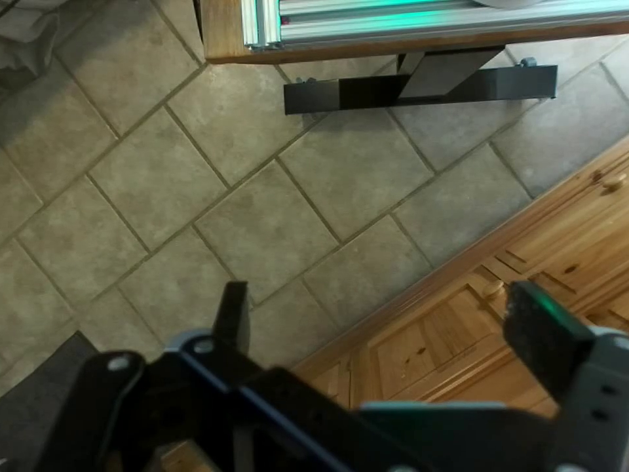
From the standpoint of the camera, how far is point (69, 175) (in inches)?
52.79

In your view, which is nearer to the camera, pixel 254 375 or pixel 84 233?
pixel 254 375

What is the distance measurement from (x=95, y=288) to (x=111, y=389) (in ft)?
4.68

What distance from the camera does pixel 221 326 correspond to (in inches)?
4.94

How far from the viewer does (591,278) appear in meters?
0.79

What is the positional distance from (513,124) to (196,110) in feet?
2.69

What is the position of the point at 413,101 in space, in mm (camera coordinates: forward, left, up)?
(1119, -226, 308)

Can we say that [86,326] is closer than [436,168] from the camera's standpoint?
No

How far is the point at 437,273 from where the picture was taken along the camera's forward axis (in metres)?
1.23

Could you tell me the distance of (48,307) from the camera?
1.40 metres

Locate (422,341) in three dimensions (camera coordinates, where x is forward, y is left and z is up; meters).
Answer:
(0.993, -0.219, -0.215)

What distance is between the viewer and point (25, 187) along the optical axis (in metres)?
1.35

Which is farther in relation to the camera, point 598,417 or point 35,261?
point 35,261

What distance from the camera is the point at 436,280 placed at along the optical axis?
1202mm

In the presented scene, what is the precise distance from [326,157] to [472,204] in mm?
399

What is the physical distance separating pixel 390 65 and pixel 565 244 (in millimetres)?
580

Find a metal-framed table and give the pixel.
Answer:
(390, 26)

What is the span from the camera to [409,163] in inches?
50.08
